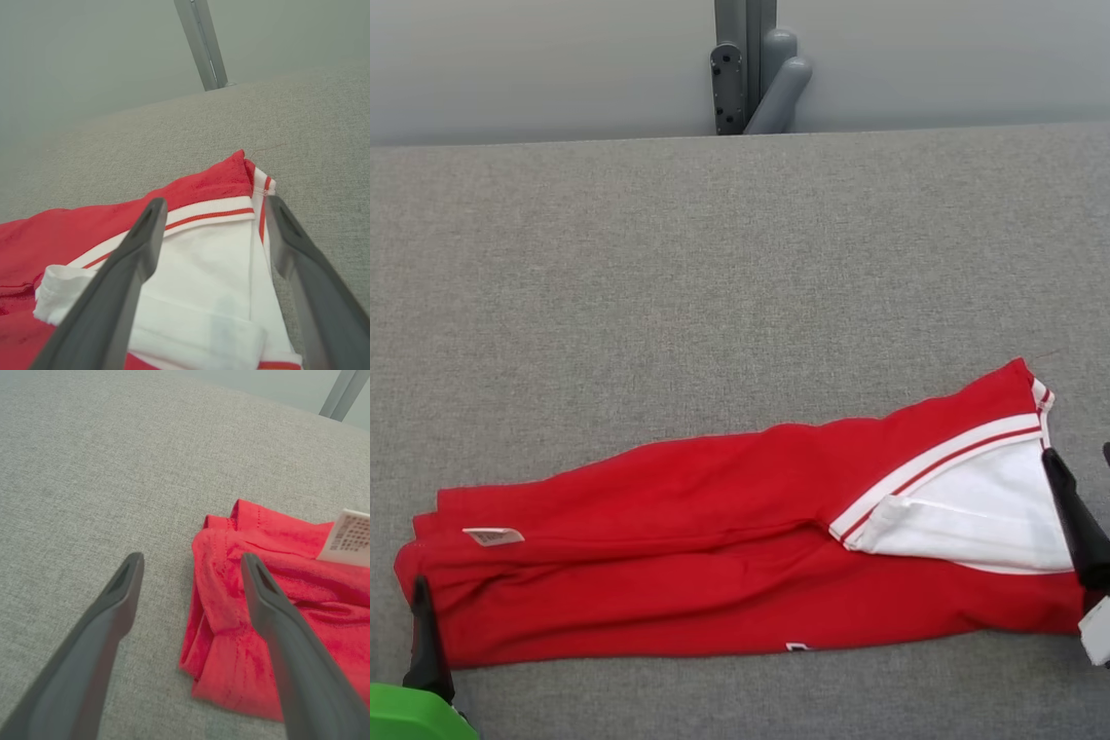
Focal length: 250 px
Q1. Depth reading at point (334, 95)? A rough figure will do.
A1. 26cm

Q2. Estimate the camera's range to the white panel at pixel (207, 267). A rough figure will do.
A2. 16cm

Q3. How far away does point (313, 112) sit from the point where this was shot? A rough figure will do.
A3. 25cm

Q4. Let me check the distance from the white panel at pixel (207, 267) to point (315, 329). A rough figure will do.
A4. 11cm

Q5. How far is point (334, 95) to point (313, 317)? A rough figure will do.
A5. 27cm

